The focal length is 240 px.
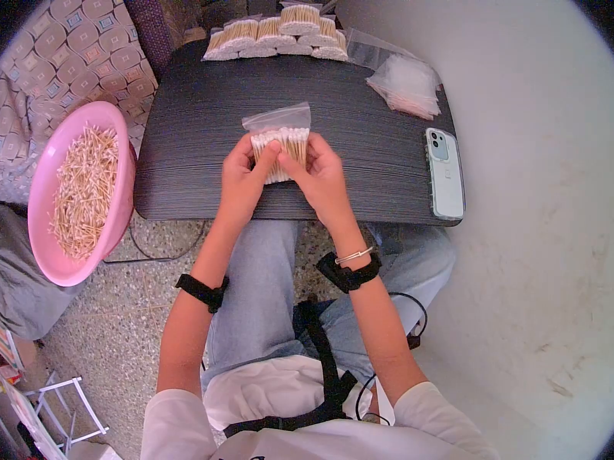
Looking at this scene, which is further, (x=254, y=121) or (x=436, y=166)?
(x=436, y=166)

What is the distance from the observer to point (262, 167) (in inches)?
10.57

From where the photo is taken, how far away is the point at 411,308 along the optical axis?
16.28 inches

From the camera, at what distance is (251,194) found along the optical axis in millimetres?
277

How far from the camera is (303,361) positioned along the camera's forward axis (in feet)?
1.190

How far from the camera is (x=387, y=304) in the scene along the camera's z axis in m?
0.314

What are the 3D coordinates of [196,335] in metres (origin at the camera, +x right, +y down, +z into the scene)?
(-0.144, 0.134, 0.258)

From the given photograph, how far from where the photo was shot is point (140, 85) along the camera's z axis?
13.71 inches

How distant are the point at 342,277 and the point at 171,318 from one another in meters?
0.248

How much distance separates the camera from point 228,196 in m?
0.271

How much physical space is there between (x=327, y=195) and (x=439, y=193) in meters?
0.212

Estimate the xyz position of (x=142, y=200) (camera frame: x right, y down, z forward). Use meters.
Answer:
(-0.267, -0.052, 0.313)

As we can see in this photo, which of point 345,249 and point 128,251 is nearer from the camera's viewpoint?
point 345,249

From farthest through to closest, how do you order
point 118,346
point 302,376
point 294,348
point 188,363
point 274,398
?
point 118,346
point 294,348
point 302,376
point 274,398
point 188,363

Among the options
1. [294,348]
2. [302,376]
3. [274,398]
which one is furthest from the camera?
[294,348]

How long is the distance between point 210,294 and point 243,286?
0.067 m

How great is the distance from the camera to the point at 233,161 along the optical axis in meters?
0.264

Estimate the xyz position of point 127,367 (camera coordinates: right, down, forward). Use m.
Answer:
(-0.804, 0.596, 0.680)

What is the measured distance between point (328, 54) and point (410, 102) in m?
0.171

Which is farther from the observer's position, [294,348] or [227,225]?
[294,348]

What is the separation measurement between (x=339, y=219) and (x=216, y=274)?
6.78 inches

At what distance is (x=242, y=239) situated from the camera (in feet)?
1.121

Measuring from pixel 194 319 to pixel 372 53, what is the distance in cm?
55.8
